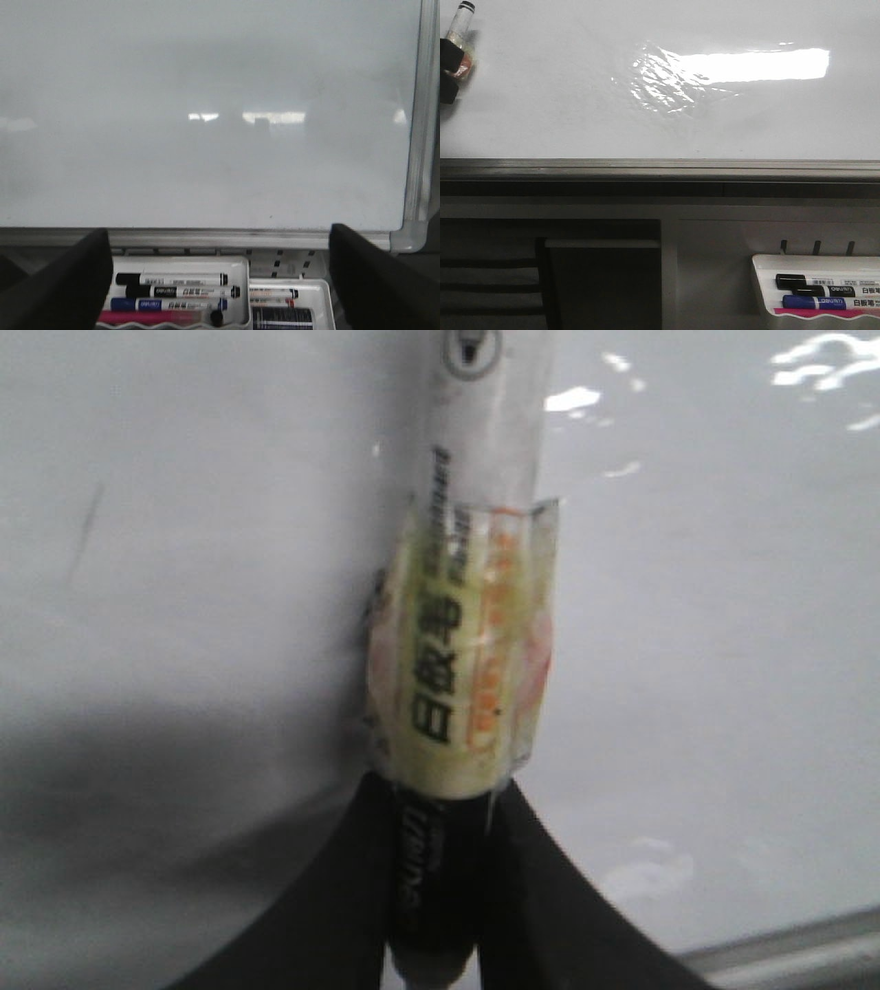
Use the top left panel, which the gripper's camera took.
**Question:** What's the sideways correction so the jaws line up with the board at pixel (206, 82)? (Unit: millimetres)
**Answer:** Left 11 mm.

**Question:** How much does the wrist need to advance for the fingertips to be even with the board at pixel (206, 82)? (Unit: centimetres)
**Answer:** 18.7 cm.

